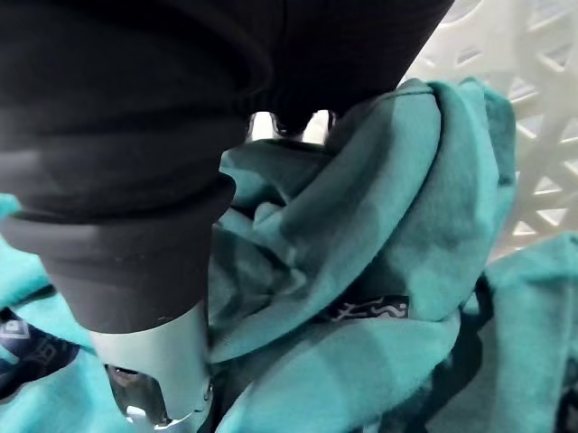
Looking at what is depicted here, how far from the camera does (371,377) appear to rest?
79 millimetres

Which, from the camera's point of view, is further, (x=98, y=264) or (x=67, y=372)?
(x=67, y=372)

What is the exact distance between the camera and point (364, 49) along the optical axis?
6.5cm

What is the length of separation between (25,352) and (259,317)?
87mm

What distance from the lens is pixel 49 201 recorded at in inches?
1.79

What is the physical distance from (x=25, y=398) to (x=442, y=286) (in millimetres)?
147

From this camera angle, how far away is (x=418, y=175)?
83 mm

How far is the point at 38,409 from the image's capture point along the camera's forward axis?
0.087 metres

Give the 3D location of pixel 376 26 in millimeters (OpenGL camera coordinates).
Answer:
(20, 43, -59)

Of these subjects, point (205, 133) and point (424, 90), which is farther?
point (424, 90)

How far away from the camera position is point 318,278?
0.084 metres

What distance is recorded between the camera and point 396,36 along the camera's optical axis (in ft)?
0.207

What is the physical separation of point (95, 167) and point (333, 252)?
64 mm

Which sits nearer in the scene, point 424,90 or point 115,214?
point 115,214

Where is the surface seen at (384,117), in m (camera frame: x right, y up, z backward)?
(0.031, 0.033, -0.082)

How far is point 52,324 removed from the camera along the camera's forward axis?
0.298 ft

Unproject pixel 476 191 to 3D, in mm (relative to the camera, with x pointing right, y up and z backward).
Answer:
(58, 11, -82)

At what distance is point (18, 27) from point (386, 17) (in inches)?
3.08

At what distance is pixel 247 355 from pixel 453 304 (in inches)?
2.65

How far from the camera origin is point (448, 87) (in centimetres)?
8.6
